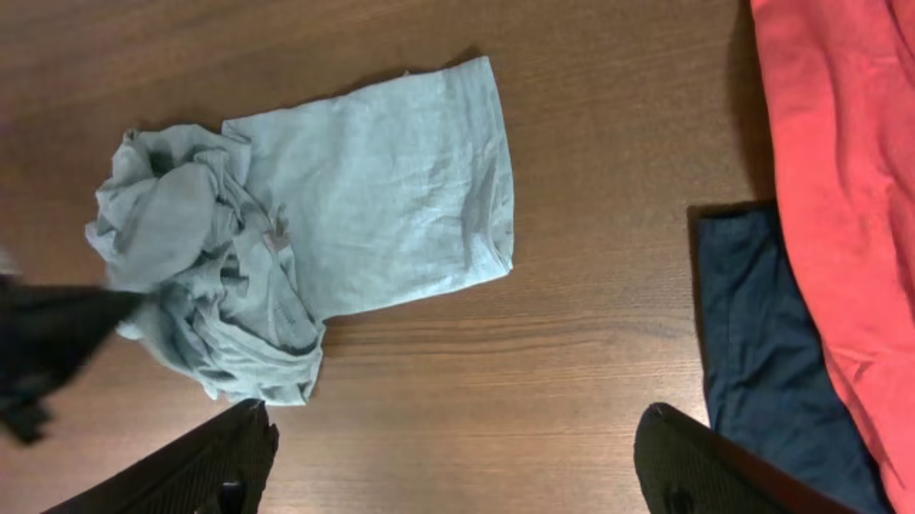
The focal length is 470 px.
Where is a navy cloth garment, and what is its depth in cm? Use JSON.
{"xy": [777, 409], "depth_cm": 31.7}
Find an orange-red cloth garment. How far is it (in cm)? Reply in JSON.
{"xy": [837, 62], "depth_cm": 26.1}
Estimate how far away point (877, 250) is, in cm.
27.8
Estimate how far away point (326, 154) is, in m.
0.375
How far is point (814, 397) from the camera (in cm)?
31.0
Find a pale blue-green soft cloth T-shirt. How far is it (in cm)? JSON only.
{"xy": [300, 220], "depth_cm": 39.0}
